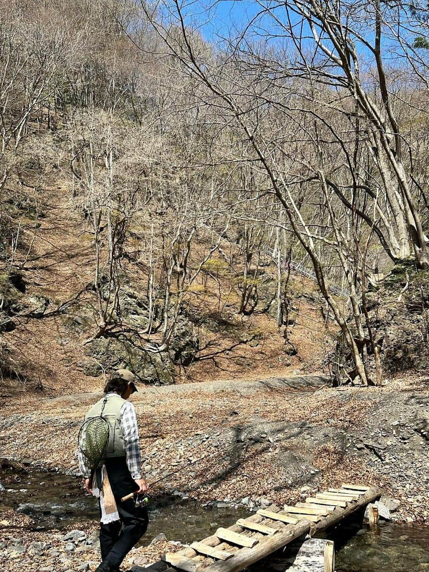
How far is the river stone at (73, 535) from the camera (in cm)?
625.0
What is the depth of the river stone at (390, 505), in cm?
715.2
